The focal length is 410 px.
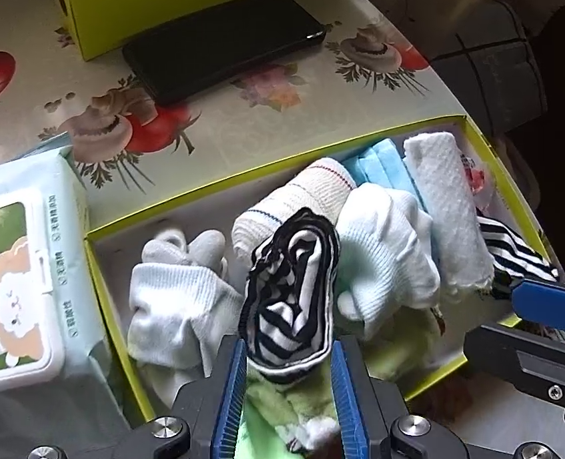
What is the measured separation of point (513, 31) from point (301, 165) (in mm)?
639

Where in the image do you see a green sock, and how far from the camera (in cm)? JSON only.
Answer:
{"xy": [268, 435], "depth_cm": 18.4}

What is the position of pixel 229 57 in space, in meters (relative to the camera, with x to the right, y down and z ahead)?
(-0.042, -0.136, 0.302)

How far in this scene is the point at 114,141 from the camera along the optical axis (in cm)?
26.8

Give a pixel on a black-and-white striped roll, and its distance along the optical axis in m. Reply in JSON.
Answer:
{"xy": [291, 294], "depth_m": 0.181}

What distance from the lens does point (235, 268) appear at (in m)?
0.235

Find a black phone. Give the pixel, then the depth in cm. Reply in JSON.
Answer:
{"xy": [225, 44], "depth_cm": 30.7}

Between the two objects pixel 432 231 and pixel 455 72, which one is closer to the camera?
pixel 432 231

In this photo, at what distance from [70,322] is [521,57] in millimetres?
782

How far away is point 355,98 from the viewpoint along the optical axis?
1.050ft

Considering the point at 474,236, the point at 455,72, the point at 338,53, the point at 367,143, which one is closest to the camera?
the point at 474,236

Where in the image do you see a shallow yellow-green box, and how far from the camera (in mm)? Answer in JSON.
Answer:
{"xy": [481, 144], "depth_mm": 285}

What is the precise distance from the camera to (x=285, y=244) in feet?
0.599

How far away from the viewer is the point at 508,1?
0.632 m

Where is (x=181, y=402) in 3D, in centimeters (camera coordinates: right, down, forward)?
(-2.4, 4.2, 9.1)

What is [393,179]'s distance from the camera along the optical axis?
250 millimetres

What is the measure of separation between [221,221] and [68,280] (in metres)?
0.098

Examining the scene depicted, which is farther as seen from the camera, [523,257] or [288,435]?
[523,257]

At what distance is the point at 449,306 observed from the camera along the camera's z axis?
0.852 ft

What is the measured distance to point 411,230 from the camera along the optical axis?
0.639 ft

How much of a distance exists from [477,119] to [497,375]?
0.582 m
